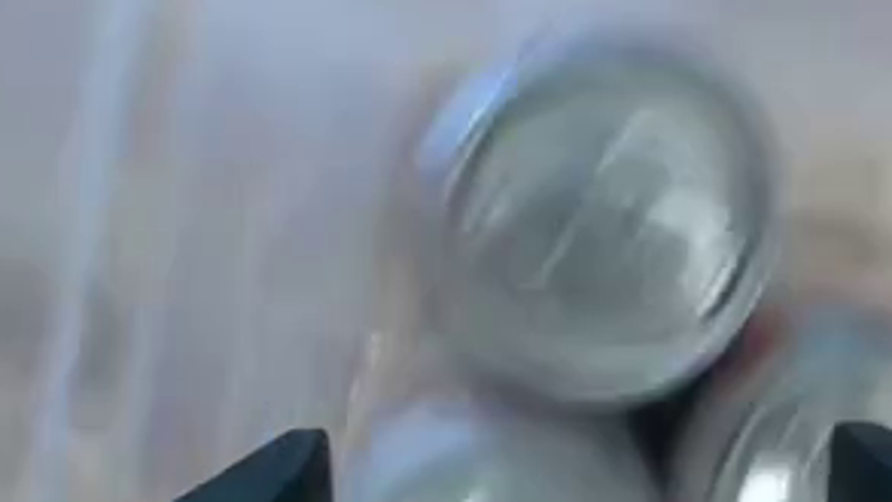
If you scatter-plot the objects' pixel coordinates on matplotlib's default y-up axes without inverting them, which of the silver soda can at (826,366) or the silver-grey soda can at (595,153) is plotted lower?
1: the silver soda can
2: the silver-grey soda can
2
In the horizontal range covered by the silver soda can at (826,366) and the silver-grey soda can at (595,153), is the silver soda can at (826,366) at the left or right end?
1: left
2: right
2
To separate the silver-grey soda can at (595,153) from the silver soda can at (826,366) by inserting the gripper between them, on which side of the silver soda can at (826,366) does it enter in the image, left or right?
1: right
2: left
2
